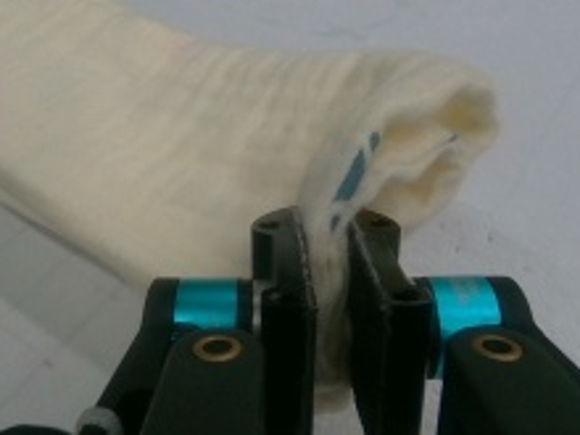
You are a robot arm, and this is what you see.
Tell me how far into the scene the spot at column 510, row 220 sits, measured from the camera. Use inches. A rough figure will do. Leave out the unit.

7

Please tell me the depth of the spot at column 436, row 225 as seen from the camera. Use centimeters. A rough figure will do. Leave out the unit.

17

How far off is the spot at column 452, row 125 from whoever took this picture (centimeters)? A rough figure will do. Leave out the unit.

13

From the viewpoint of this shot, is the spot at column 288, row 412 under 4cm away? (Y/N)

N

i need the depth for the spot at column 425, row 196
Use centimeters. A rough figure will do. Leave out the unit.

16

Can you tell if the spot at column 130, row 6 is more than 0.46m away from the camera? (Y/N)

N

